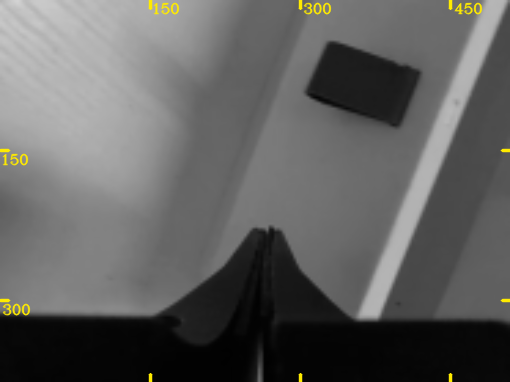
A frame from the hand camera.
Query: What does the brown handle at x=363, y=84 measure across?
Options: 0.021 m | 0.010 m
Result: 0.021 m
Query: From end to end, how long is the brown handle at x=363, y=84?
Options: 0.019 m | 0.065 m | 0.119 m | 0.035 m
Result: 0.035 m
